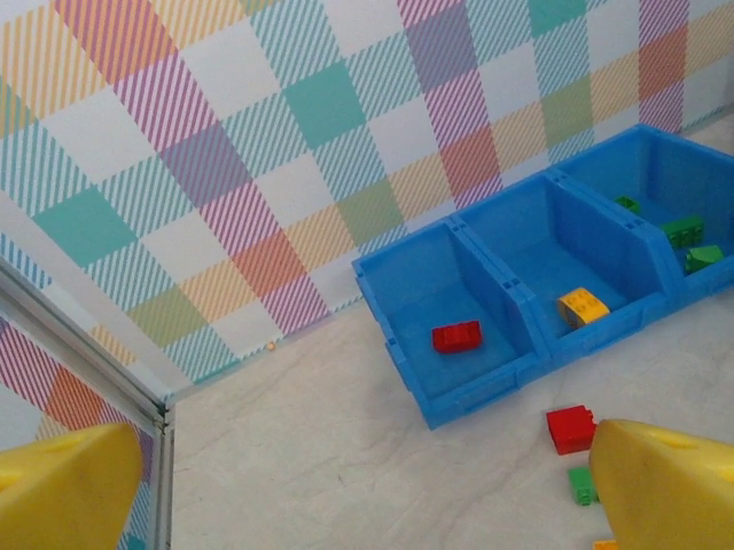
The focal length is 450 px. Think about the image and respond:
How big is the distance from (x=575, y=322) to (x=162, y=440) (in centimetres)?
63.6

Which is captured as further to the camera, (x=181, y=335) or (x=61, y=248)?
(x=181, y=335)

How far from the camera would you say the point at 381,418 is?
56.5 cm

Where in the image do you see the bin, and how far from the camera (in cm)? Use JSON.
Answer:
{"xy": [505, 384], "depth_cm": 49.5}

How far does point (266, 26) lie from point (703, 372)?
61.3cm

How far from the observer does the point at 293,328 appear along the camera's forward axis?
0.765m

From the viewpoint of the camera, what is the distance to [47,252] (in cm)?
57.8

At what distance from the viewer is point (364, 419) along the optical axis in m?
0.573

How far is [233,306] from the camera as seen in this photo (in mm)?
709

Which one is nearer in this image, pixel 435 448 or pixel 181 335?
pixel 435 448

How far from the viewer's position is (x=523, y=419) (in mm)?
498

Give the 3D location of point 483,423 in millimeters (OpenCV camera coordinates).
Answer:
(140, 167, 511)

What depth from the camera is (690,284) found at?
0.479m

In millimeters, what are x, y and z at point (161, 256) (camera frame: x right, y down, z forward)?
(-280, -29, 629)

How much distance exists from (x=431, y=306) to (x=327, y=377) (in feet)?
0.605

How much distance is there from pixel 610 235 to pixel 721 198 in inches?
5.52

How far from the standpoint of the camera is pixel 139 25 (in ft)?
1.585

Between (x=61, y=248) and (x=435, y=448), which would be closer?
(x=435, y=448)
